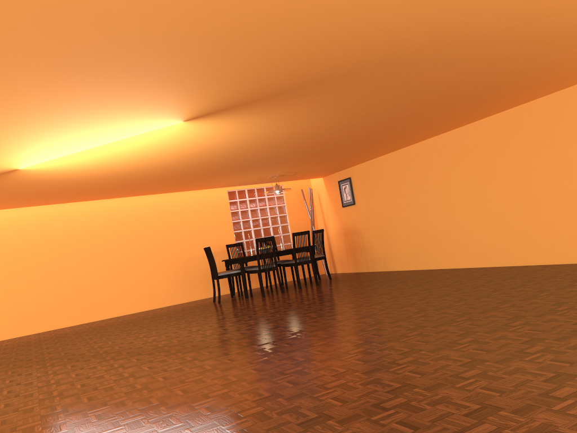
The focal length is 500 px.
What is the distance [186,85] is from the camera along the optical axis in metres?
3.04

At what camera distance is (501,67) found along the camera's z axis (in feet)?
12.4

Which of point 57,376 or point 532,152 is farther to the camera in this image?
point 532,152

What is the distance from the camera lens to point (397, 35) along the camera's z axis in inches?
110

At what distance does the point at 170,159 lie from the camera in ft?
17.0

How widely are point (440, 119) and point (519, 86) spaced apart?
102 cm

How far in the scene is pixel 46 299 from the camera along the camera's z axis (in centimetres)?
707

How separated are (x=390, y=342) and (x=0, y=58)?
249 cm

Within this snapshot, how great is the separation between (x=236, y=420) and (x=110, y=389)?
4.02 ft

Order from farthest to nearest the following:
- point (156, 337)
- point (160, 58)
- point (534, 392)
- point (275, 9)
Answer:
point (156, 337) → point (160, 58) → point (275, 9) → point (534, 392)

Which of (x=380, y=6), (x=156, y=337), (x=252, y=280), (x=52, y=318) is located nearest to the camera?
(x=380, y=6)

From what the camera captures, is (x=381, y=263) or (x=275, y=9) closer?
(x=275, y=9)

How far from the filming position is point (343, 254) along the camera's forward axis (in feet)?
28.4

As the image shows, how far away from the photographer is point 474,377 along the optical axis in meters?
2.07

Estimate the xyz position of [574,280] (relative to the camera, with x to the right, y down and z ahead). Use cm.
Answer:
(230, 51, 402)

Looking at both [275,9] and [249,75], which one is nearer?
[275,9]

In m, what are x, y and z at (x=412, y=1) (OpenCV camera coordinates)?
(0.60, -1.03, 2.40)

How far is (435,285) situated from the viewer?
5095mm

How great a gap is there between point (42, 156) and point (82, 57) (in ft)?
6.77

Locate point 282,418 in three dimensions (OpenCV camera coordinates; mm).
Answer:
(-23, 788, 1956)

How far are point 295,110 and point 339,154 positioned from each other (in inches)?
104

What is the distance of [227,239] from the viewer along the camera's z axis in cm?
842

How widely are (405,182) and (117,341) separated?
4.31 metres
